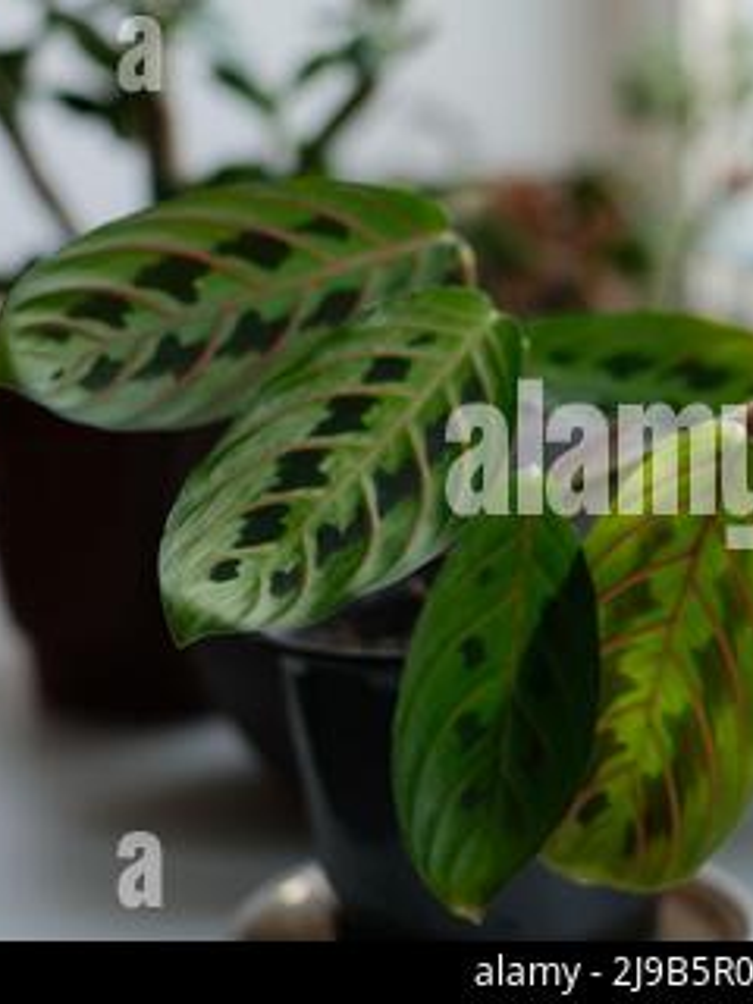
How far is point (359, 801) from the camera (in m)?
0.558
